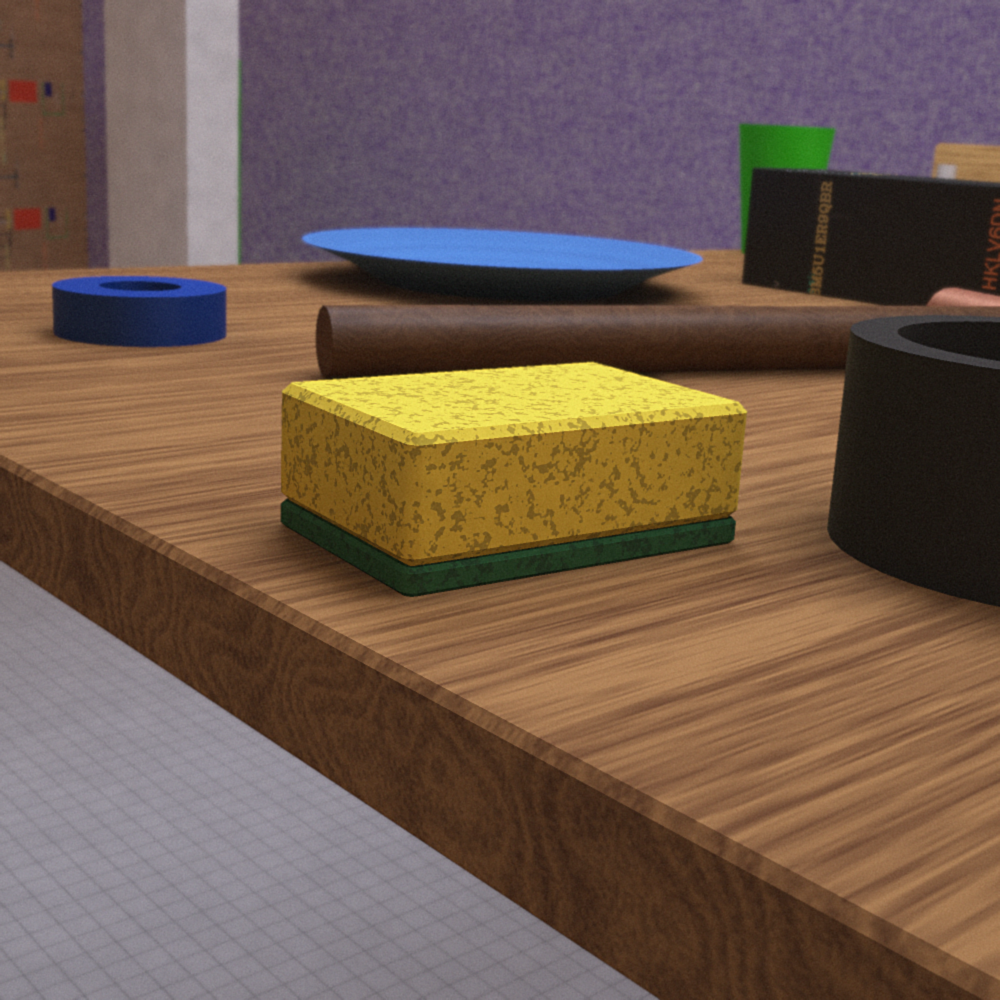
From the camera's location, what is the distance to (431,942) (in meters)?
1.503

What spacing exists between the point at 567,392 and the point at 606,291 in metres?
0.441

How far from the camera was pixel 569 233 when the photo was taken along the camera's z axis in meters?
3.576

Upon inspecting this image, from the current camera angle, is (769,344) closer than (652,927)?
No

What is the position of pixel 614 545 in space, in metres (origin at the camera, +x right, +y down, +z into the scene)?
(0.024, 0.010, 0.299)

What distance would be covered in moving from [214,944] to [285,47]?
2.896 m

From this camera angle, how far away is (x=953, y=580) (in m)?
0.291

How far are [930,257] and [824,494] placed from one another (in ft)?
1.449

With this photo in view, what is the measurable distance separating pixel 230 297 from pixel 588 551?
1.410 feet

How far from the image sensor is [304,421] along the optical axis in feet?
0.984

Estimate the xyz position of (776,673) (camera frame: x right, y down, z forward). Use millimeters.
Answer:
(48, 30, 245)

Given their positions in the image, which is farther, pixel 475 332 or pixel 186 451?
pixel 475 332

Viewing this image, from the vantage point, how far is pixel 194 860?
1.641m

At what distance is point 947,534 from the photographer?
29.0 cm

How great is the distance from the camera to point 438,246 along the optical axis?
0.864 meters

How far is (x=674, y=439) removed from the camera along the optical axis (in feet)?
0.989

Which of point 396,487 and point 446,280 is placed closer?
point 396,487
